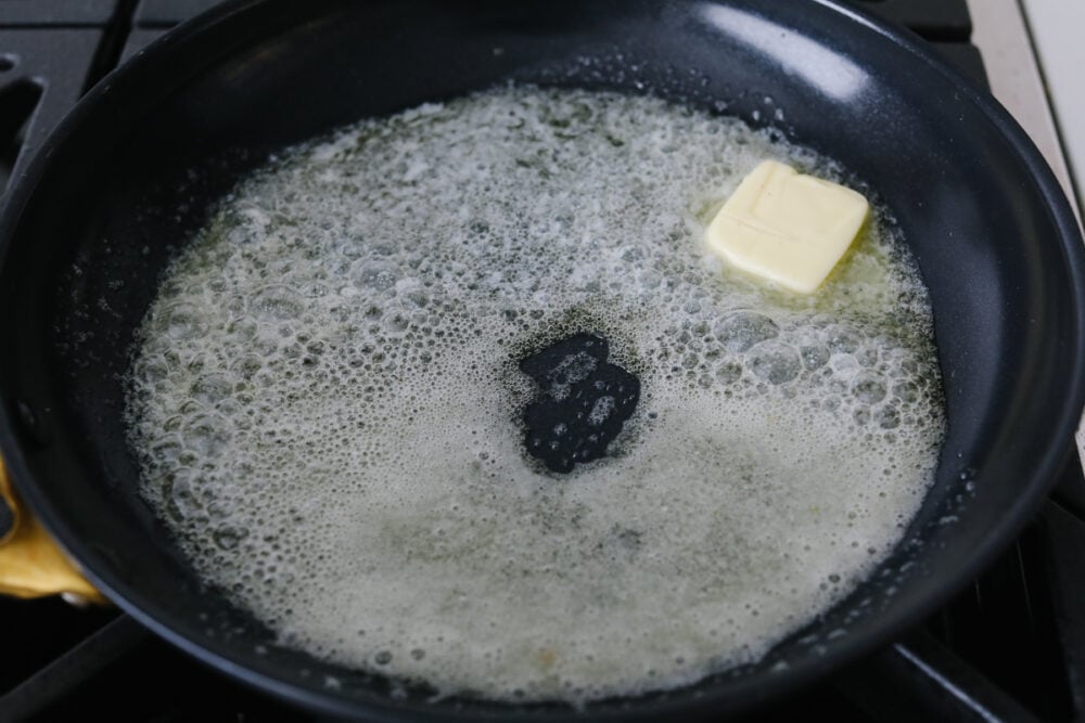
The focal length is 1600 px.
**Depth estimate for the butter pat, please. Round it.**
Looks like 42 centimeters.

**What is the Euclidean distance between the butter pat seen at (788, 226) and pixel (602, 346)? Round it.**
That's roughly 6 centimeters.

**Tell me the distance from the viewpoint to pixel (602, 346). Round it.**
Estimated at 41 centimeters.

